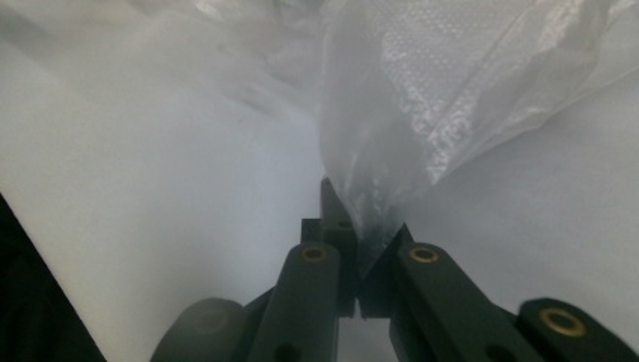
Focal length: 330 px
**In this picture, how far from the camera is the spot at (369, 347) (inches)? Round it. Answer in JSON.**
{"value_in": 4}

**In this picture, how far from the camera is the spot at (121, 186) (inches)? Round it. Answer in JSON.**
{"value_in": 6}

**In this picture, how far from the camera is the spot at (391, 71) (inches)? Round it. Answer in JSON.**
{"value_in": 5}

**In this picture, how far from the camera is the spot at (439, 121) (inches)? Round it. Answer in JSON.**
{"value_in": 5}

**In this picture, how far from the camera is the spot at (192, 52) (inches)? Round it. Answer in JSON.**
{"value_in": 7}

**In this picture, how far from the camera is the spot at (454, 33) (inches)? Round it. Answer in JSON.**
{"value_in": 5}

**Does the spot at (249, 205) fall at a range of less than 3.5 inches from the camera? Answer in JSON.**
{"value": false}

